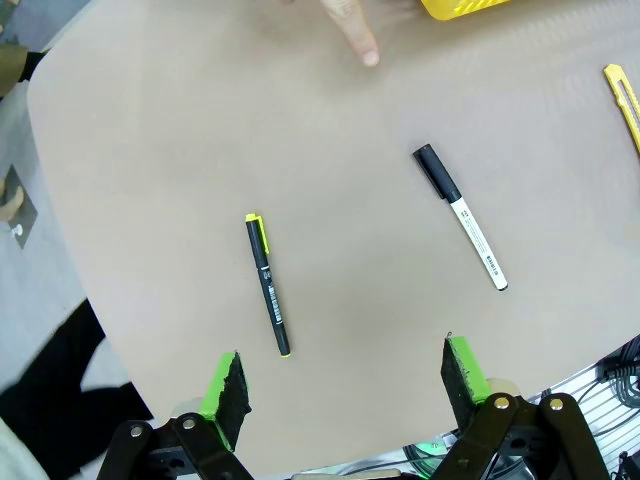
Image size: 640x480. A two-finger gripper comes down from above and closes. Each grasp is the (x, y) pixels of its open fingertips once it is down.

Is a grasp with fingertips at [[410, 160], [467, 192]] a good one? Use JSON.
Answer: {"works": false, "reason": "slips"}

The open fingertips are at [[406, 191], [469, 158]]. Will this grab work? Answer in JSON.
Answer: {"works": true}

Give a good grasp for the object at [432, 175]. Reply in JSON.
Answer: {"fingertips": [[412, 194], [466, 159]]}

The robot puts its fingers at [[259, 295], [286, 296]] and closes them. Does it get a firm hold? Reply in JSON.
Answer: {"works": true}

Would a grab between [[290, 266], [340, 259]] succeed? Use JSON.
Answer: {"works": false, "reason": "misses"}

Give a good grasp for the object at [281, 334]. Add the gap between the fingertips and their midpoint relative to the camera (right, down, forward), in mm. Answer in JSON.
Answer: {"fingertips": [[253, 289], [286, 285]], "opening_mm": 32, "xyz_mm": [-43, 40, 318]}

